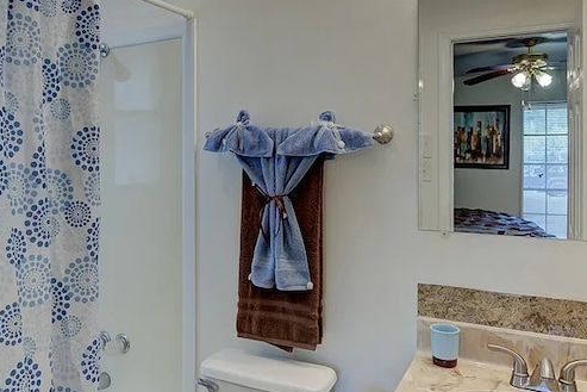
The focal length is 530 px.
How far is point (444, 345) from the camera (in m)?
1.556
